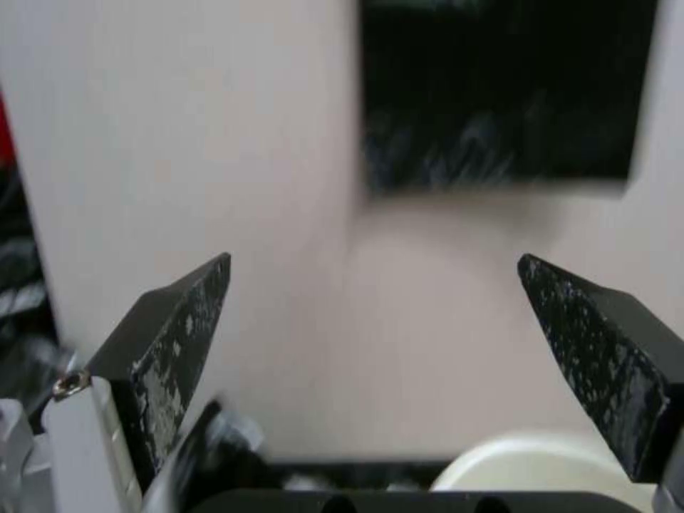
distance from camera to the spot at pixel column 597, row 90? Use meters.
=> 0.364m
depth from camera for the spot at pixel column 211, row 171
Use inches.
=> 17.4in
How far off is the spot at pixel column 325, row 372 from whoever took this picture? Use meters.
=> 0.523m
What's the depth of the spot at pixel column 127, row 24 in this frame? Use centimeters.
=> 39.7cm
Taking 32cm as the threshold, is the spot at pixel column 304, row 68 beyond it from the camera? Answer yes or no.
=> yes
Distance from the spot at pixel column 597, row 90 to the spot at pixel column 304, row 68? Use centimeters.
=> 31.8cm
